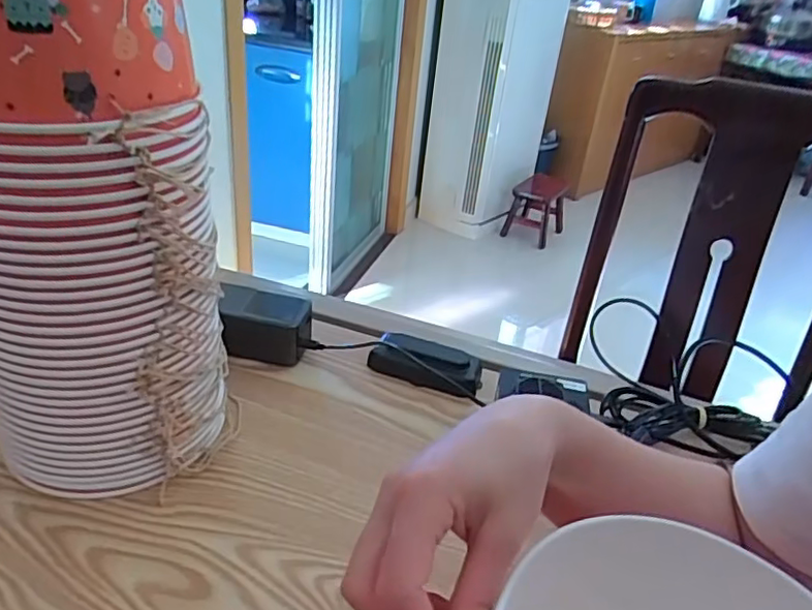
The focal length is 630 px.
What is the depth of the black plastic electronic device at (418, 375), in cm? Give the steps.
Opposite edges: (369, 351), (481, 382)
True span ≈ 11.2 cm
Span in the image = √((481 - 369)² + (382 - 351)²) = 116 px
Distance from the camera = focal length · true span / span in the image = 630 · 11.2 / 116 = 60.8 cm
